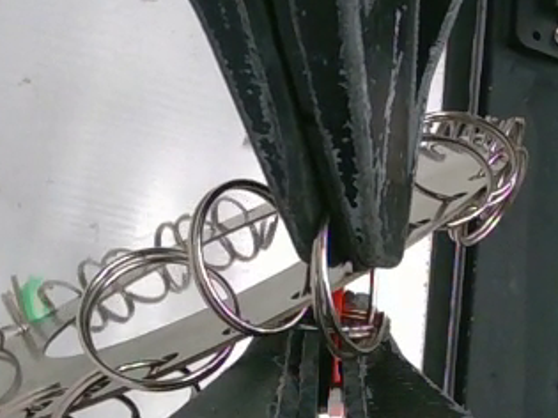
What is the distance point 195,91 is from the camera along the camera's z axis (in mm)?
384

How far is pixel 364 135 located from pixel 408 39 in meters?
0.024

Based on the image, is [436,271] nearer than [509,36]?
Yes

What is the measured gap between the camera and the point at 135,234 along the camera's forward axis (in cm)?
36.0

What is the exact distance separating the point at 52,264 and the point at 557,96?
12.11 inches

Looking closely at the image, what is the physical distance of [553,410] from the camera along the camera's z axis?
1.358 ft

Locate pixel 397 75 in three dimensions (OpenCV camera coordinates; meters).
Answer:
(0.017, -0.019, 0.110)

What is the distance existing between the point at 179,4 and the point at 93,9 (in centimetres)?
4.3

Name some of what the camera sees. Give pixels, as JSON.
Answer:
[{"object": "small red-headed metal key", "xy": [337, 376]}]

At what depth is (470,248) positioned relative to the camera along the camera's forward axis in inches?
16.70

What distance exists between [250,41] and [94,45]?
11.69 inches

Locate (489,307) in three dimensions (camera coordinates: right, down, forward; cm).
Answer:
(11.6, 5.4, 41.5)

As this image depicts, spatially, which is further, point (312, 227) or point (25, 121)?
point (25, 121)

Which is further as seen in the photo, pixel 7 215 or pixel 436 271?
pixel 436 271

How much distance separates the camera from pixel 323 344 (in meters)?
0.114

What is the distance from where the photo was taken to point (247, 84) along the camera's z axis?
9.7 centimetres

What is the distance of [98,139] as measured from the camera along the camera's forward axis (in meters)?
0.363

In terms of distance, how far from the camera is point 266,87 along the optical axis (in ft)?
0.315
